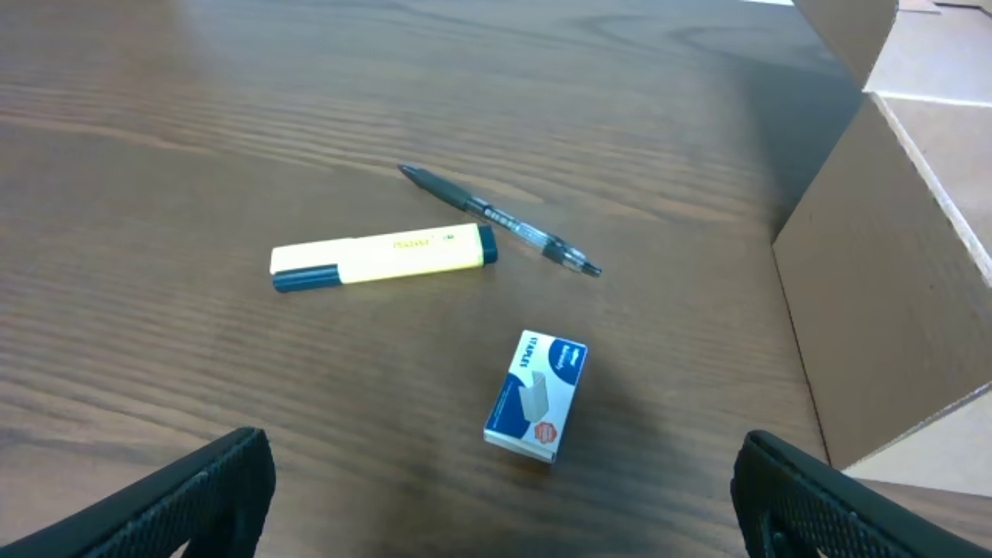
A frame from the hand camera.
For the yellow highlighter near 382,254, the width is 2.3 centimetres.
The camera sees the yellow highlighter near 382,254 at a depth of 26.2 centimetres.
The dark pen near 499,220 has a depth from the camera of 29.3 centimetres.
